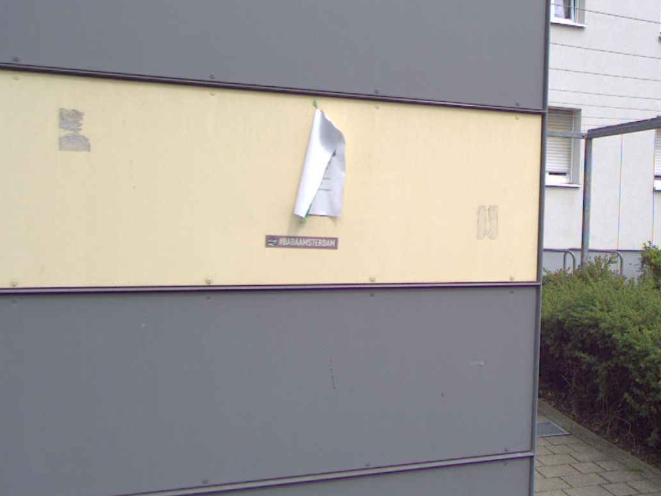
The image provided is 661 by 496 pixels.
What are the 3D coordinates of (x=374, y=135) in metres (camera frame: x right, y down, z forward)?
(0.13, -0.32, 1.87)

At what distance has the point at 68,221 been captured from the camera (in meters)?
1.80

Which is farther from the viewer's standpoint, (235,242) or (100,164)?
(235,242)

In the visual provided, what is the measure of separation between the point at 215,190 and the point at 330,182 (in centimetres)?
31

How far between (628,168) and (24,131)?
11.4m

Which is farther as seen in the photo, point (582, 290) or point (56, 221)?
point (582, 290)

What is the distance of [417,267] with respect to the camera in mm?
1925

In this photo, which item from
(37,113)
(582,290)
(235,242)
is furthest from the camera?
(582,290)

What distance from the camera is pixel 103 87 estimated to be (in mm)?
1696

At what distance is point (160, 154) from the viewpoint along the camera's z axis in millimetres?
1734

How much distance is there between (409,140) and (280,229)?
1.50 ft

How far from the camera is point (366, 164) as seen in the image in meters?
1.86

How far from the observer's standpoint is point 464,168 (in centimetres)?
199

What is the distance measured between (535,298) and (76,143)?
4.26 m

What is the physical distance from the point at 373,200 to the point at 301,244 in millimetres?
245

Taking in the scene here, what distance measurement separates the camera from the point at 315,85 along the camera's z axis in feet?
5.89

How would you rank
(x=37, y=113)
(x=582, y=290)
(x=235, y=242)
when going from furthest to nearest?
1. (x=582, y=290)
2. (x=235, y=242)
3. (x=37, y=113)

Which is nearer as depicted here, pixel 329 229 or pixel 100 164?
pixel 100 164

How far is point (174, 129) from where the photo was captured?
6.00 ft

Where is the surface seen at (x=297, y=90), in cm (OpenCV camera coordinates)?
(-9, -43, 184)

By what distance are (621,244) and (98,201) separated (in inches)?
448

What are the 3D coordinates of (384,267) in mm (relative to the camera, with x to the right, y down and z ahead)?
(164, 57, 1897)

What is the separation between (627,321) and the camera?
13.1ft
